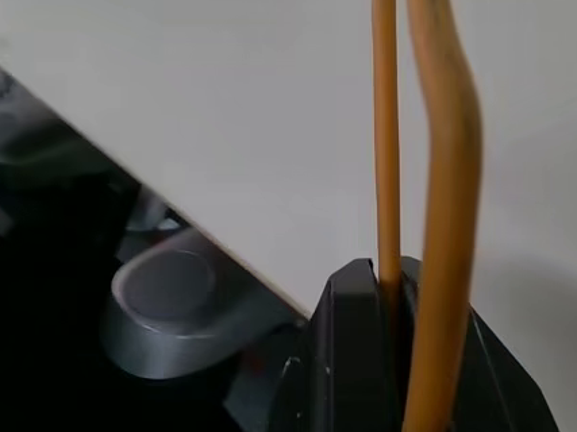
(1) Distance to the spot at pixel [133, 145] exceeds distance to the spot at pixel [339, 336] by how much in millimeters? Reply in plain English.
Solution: The depth offset of the spot at pixel [133, 145] relative to the spot at pixel [339, 336] is 133 mm.
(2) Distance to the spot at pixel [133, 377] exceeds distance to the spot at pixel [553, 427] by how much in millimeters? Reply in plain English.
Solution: The depth offset of the spot at pixel [133, 377] relative to the spot at pixel [553, 427] is 247 mm.
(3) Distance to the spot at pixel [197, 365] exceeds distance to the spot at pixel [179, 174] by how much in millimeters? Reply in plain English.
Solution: The depth offset of the spot at pixel [197, 365] relative to the spot at pixel [179, 174] is 127 mm.
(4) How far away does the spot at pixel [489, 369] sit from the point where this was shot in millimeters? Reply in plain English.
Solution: The photo places the spot at pixel [489, 369] at a depth of 63 mm.
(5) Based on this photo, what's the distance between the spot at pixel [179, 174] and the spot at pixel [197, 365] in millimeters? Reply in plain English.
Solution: Measured point to point, the spot at pixel [179, 174] and the spot at pixel [197, 365] are 163 mm apart.
